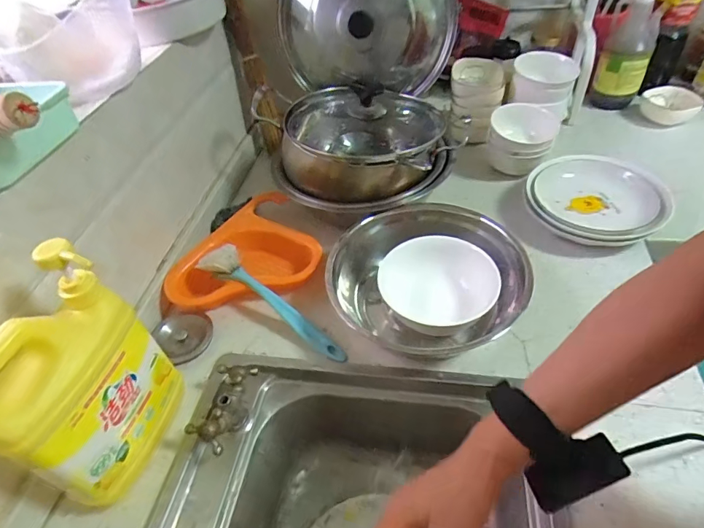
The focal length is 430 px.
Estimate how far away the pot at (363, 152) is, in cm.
69.5
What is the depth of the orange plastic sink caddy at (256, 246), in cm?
65.9
